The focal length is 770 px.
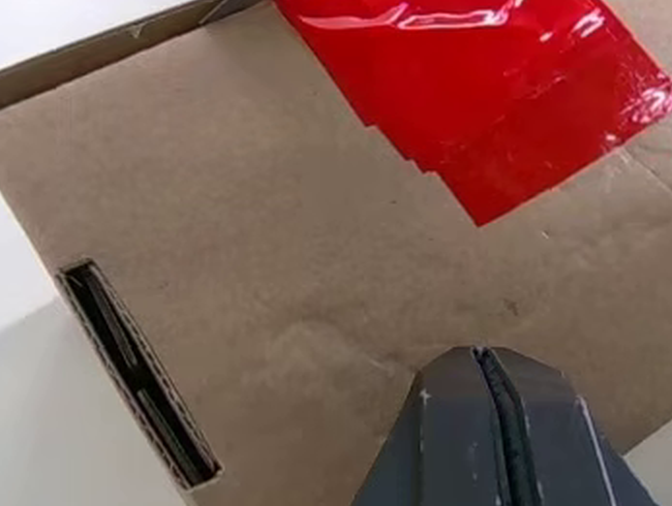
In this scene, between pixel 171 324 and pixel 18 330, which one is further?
pixel 18 330

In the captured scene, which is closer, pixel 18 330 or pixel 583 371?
pixel 583 371

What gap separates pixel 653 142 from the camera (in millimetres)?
115

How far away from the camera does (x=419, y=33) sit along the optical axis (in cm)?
12.4

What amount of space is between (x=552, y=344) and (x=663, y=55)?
0.055 meters

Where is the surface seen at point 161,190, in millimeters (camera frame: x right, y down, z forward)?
(-24, -8, 111)

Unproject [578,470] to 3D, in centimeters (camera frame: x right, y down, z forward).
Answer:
(2.1, 1.9, 6.5)

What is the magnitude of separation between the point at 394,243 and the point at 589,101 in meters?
0.040

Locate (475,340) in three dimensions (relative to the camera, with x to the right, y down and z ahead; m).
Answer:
(0.019, 0.012, 0.101)

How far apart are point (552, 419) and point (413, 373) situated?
1.04 inches

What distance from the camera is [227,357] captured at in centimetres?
10.0

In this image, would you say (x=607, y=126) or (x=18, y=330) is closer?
(x=607, y=126)

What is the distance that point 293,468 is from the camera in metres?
0.094

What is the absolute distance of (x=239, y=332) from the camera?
10.2 centimetres

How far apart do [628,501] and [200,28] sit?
9.5 centimetres

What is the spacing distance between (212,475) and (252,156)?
0.148ft

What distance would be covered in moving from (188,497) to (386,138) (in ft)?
0.189

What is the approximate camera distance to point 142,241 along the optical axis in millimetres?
108

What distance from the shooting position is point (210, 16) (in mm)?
123

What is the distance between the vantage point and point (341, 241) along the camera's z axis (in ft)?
0.353

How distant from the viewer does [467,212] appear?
0.360ft
